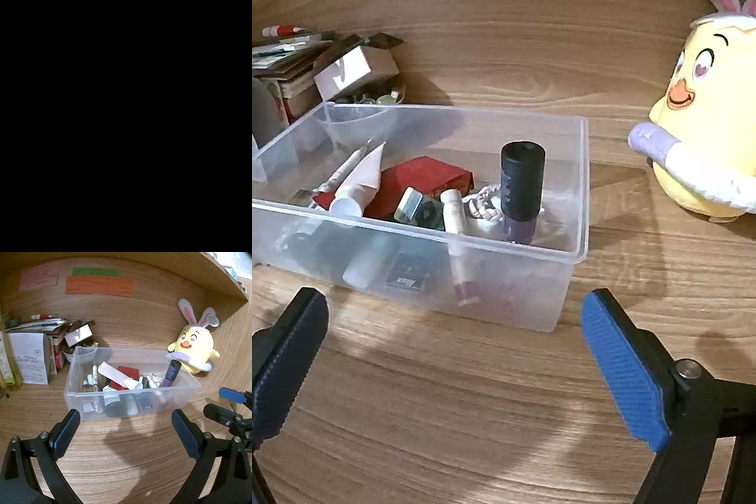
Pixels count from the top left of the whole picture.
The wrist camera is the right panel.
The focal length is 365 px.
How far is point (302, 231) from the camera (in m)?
0.219
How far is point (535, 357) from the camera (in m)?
0.197
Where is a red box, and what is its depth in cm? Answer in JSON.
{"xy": [423, 169], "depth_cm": 31.0}
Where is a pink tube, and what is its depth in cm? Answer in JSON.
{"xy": [363, 173], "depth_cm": 28.0}
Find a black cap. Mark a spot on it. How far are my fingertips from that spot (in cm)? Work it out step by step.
Where the fingertips would meet: at (455, 298), depth ≈ 12.9 cm
Black cap: at (519, 184), depth ≈ 20.7 cm
Forward = object depth - fingertip depth = 20.7 - 12.9 = 7.8 cm
Right of the fingertips ≈ 3.8 cm
Down from the fingertips ≈ -4.5 cm
Total distance = √(forward² + right² + down²) = √(7.8² + 3.8² + (-4.5)²) = 9.8 cm
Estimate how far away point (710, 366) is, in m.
0.166
